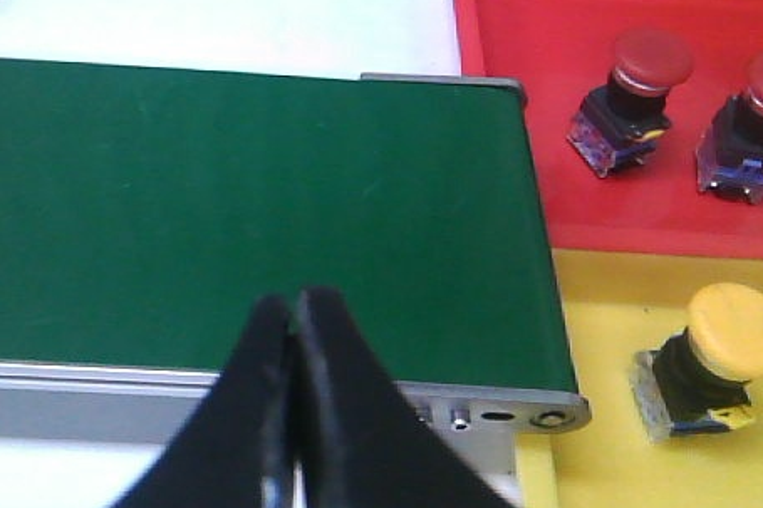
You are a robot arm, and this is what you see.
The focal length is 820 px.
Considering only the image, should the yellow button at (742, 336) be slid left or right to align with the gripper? Left.
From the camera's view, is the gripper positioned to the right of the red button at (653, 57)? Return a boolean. False
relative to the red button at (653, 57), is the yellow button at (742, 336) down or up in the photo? Down.
